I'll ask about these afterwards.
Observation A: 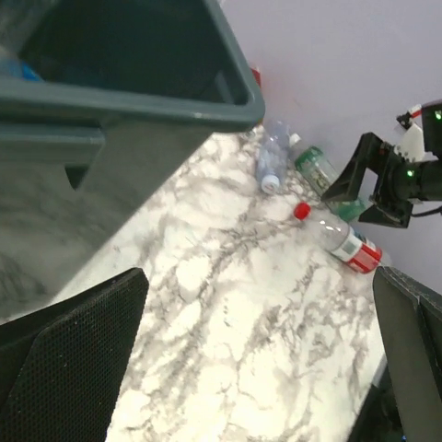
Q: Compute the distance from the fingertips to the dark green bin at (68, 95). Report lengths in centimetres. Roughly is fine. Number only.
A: 9
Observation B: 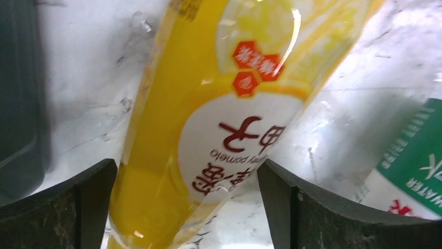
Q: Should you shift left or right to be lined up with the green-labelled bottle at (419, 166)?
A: right
